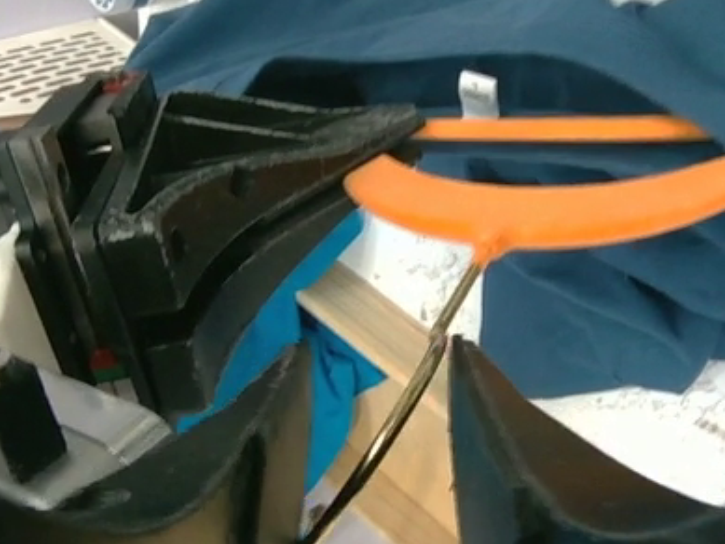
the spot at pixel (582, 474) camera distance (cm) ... 8.2
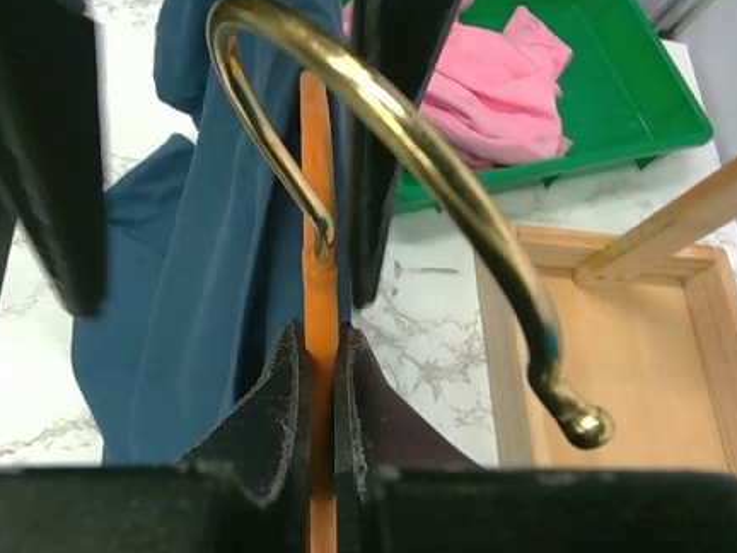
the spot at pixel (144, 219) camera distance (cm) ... 48.6
